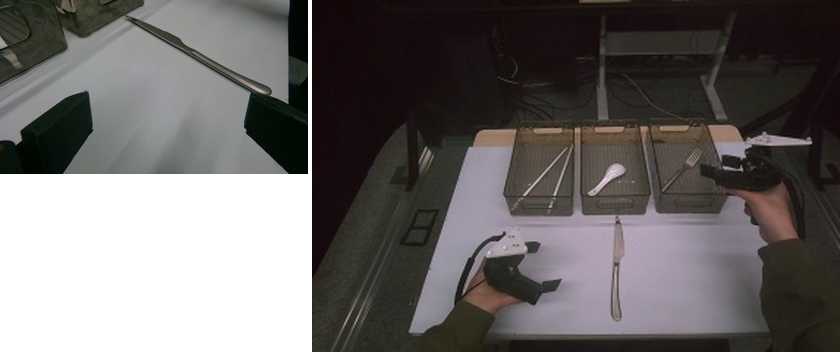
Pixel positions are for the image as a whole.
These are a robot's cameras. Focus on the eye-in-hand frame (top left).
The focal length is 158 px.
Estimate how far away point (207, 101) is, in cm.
17.5
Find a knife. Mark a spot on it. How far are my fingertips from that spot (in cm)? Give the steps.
Where the fingertips would meet: pixel (167, 97), depth ≈ 11.4 cm
Knife: pixel (203, 58), depth ≈ 21.4 cm
Forward = object depth - fingertip depth = 21.4 - 11.4 = 10.0 cm
Right of the fingertips ≈ 5.8 cm
Down from the fingertips ≈ -4.7 cm
Distance = √(forward² + right² + down²) = √(10.0² + 5.8² + (-4.7)²) = 12.5 cm
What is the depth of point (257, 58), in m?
0.241
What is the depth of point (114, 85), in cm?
17.1
